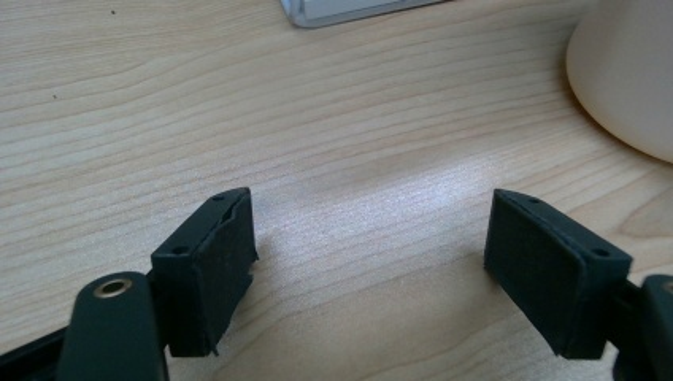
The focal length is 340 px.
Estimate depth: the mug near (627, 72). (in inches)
4.4
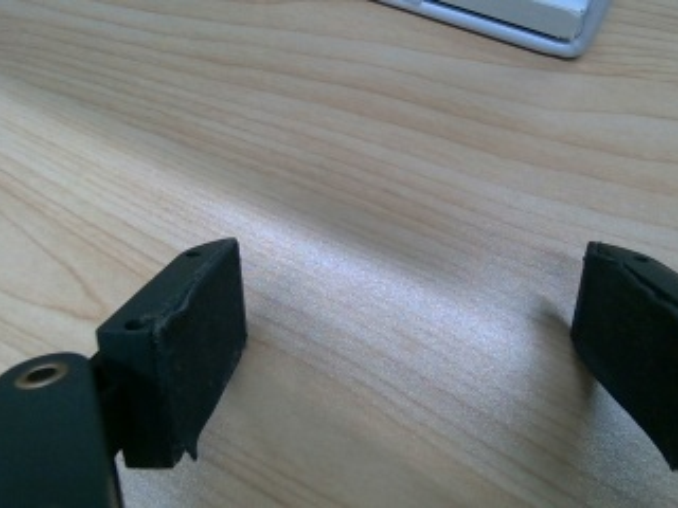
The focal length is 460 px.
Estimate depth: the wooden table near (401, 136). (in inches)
5.1
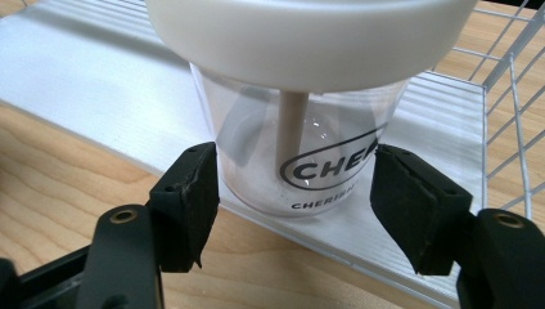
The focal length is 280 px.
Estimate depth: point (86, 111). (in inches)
6.9
